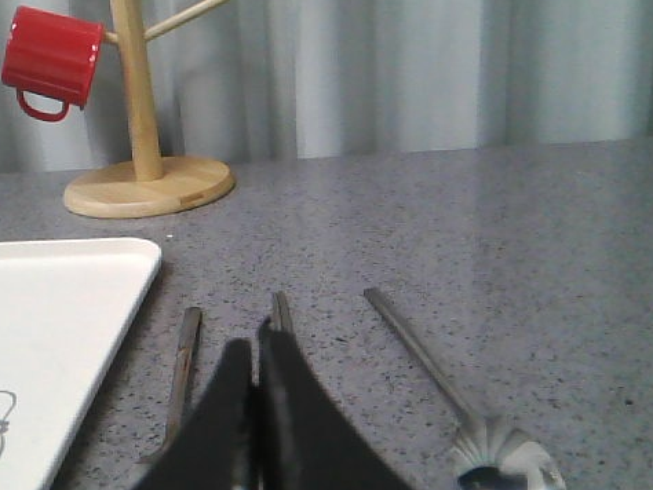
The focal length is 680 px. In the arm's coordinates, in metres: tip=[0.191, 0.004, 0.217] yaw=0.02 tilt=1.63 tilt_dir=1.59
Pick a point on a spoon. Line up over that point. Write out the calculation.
Spoon: pixel (510, 483)
Going straight down, the gripper lands: below the picture
Gap right in the picture ~ 0.077 m
Gap up in the picture ~ 0.094 m
Picture right, in the arm's axes = (cos(yaw), sin(yaw)) = (cos(0.02), sin(0.02)) = (1.000, 0.020)
Picture up, in the arm's axes = (-sin(yaw), cos(yaw)) = (-0.020, 1.000)
Move = gap right * picture right + gap up * picture up = 0.077 * (1.000, 0.020) + 0.094 * (-0.020, 1.000) = (0.075, 0.096) m
New position = tip + move = (0.191, 0.004) + (0.075, 0.096) = (0.266, 0.100) m
Distance to move = sqrt(0.075**2 + 0.096**2) = 0.122 m
Already lined up (within 0.02 m)? 0.122 >= 0.02, so no
